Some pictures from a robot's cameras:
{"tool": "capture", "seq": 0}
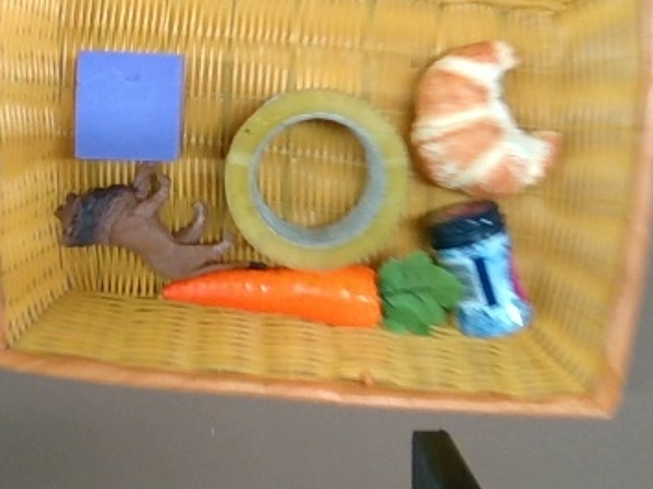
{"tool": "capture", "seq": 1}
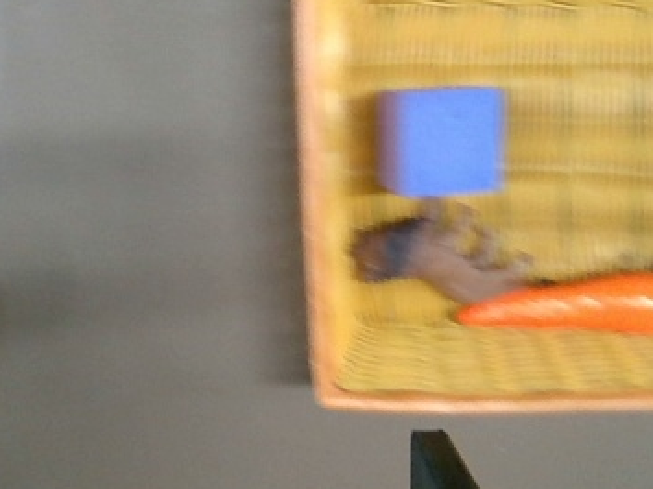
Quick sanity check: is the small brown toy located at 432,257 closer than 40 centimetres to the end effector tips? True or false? true
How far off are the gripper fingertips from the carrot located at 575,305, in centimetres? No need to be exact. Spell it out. thirty-eight centimetres
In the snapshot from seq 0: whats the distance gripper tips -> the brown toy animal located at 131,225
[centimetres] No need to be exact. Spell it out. thirty centimetres
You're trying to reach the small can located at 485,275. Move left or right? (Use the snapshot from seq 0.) right
